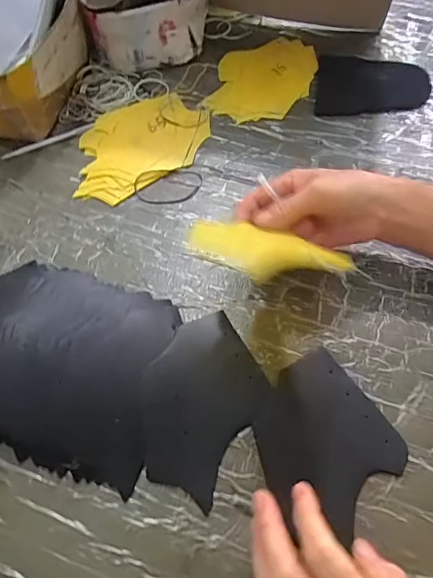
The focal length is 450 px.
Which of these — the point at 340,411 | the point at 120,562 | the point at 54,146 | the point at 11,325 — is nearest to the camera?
the point at 120,562

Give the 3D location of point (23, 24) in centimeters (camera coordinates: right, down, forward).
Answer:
(-21.6, -29.5, 49.9)

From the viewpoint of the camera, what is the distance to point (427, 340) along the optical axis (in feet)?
1.208

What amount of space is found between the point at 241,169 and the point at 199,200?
0.057m

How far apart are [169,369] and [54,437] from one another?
100 millimetres

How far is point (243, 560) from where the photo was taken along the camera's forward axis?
12.19 inches

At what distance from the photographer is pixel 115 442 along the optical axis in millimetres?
348

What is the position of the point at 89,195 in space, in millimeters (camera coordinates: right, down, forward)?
(-132, -97, 469)

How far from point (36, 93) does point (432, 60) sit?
45.1 centimetres

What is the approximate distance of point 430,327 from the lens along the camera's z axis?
0.373m

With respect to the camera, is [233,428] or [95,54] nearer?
[233,428]

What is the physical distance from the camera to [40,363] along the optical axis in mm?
364

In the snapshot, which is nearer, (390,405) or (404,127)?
(390,405)

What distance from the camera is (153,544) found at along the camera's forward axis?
1.053 ft

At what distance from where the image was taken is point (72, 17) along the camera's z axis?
49.6 cm

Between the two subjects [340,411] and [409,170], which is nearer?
[340,411]

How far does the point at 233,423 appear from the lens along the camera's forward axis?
351 millimetres

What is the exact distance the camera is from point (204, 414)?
353 mm

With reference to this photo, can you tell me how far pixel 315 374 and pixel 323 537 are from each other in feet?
0.411

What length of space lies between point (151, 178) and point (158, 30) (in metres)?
0.189

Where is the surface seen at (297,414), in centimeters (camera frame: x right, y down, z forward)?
(6.2, 9.7, 35.1)

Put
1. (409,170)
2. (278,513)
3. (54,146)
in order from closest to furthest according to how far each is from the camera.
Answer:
(278,513) < (409,170) < (54,146)
